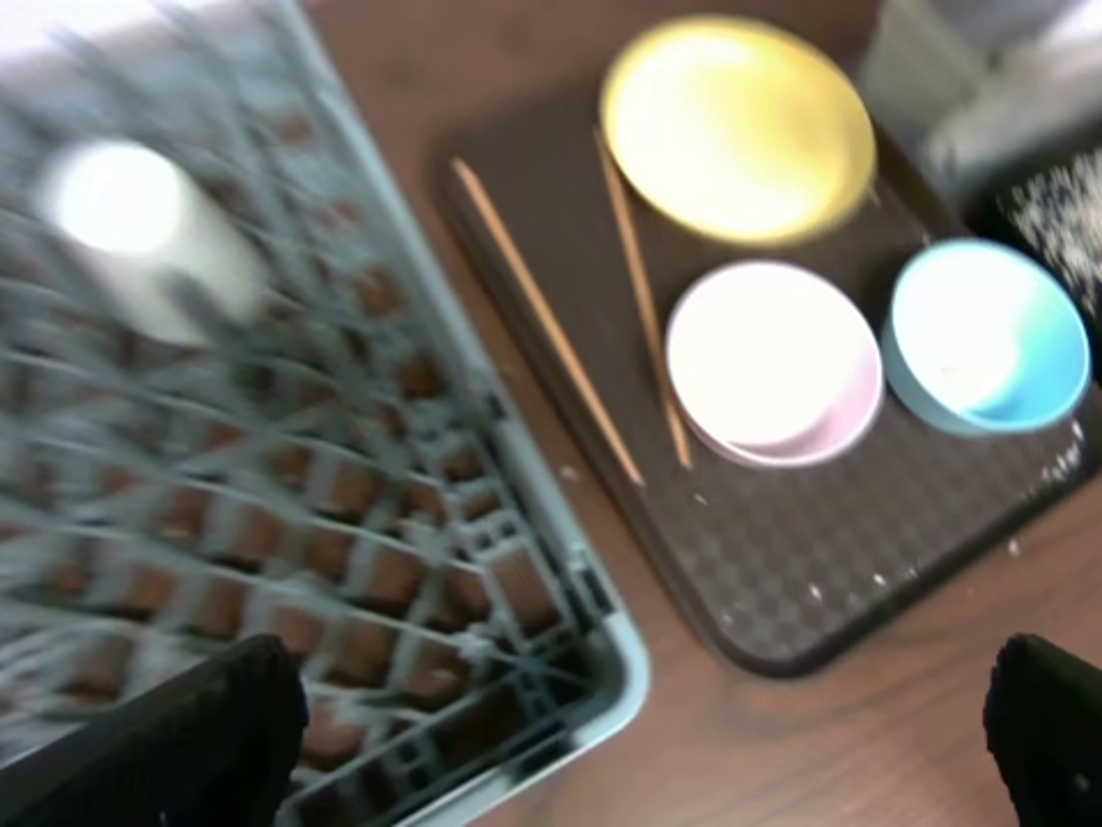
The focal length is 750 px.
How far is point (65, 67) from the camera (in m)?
0.446
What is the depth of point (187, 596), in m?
0.363
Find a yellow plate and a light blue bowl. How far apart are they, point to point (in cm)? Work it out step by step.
Yellow plate: at (738, 134), depth ~ 52.0 cm
Light blue bowl: at (983, 343), depth ~ 47.8 cm
Offset in the image plane ~ 21.4 cm
Depth offset = 52.0 - 47.8 = 4.2 cm
Straight-line distance = sqrt(offset in the image plane**2 + depth offset**2) = sqrt(21.4**2 + 4.2**2) = 21.8 cm
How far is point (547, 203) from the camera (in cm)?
48.5
